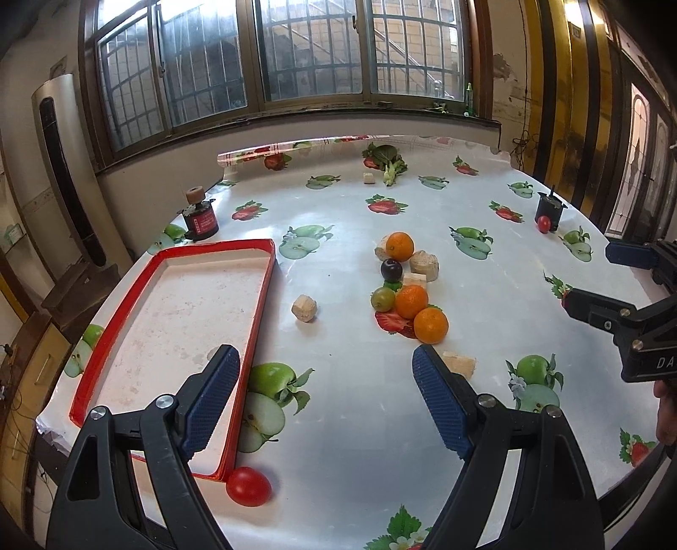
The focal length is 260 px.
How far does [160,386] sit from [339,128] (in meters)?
1.381

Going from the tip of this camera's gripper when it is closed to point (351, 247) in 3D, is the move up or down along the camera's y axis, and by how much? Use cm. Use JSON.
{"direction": "up", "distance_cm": 7.8}

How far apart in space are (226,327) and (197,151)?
58.48 inches

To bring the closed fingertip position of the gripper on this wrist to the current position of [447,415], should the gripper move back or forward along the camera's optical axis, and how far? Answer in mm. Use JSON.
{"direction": "back", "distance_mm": 56}

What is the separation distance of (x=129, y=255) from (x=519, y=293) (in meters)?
2.324

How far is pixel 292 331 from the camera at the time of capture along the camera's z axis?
10.45 inches

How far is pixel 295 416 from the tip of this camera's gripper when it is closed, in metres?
0.106

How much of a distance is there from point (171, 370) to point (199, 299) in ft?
0.349

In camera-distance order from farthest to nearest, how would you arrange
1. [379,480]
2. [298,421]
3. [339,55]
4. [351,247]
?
[339,55]
[351,247]
[298,421]
[379,480]

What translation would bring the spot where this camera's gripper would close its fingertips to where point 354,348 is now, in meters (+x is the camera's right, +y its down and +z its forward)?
(0.028, 0.033, 0.113)

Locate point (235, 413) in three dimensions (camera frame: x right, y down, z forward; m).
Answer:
(-0.068, 0.104, 0.171)

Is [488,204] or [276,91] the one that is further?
[276,91]

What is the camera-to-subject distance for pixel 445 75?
1107 millimetres

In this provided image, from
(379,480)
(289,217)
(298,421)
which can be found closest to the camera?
(379,480)

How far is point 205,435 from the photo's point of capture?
0.070m

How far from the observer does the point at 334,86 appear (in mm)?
1245

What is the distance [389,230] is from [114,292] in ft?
1.457

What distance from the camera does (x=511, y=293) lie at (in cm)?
27.3

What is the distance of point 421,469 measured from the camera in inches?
5.84

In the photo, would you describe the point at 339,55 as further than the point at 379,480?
Yes

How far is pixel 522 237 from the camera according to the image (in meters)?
0.365

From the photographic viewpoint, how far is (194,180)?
4.728ft

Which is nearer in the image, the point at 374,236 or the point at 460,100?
the point at 374,236

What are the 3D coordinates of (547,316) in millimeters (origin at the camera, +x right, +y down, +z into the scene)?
(278, 48, 236)

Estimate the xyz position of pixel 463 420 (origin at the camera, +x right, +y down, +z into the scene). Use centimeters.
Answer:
(4.3, 4.5, 6.4)

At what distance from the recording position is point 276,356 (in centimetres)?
24.3

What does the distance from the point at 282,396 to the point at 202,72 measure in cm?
186.3
